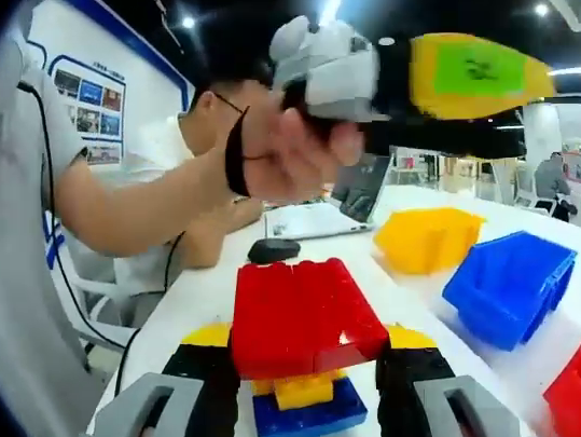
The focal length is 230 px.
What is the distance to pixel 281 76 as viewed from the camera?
0.462 feet

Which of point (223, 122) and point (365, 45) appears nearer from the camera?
point (365, 45)

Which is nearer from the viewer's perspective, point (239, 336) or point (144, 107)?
point (239, 336)

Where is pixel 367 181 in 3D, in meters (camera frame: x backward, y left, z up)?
(-0.582, -0.205, 0.099)

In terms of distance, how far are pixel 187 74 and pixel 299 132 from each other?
12.180 feet

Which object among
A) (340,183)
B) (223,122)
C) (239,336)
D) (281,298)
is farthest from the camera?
(340,183)

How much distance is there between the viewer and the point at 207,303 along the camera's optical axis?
280 mm

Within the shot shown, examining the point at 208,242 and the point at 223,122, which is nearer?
the point at 208,242

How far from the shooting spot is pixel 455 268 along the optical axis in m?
0.29

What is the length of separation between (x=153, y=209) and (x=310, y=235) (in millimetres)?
354

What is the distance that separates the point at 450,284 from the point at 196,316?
0.30 meters

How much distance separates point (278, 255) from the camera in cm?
40.3

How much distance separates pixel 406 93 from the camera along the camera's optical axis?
0.205 ft

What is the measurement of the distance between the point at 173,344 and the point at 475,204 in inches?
41.73

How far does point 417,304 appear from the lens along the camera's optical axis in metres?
0.23

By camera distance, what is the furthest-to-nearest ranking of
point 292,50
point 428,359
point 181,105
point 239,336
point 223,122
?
point 181,105, point 223,122, point 292,50, point 239,336, point 428,359

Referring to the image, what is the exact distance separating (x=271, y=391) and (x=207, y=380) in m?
0.07

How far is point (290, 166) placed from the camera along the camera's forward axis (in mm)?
136

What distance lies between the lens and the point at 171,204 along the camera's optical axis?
0.713ft

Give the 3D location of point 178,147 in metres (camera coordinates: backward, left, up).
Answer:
(-0.463, 0.261, 0.163)

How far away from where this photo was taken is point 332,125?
0.343 ft

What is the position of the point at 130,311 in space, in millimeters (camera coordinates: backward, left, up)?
(-462, 433, -244)

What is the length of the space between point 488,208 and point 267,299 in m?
0.94
